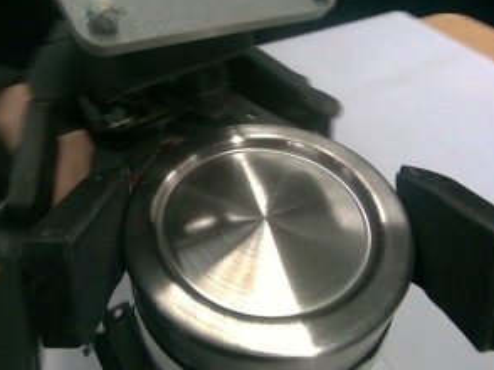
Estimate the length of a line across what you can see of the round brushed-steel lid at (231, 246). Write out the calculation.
Physical span ≈ 6.0 cm
Endpoints: (124, 245), (412, 248)
Span in pixels = sqrt((412 - 124)^2 + (248 - 245)^2) = 288 px
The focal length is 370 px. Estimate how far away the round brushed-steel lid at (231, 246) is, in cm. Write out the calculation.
Distance from the camera = focal length * physical span / span in pixels = 370 * 6.0 / 288 = 7.7 cm
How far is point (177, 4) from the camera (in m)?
0.07
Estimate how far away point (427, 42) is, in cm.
46.8
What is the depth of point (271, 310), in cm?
6.7
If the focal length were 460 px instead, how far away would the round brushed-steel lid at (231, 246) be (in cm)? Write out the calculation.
Distance from the camera = focal length * physical span / span in pixels = 460 * 6.0 / 288 = 9.6 cm
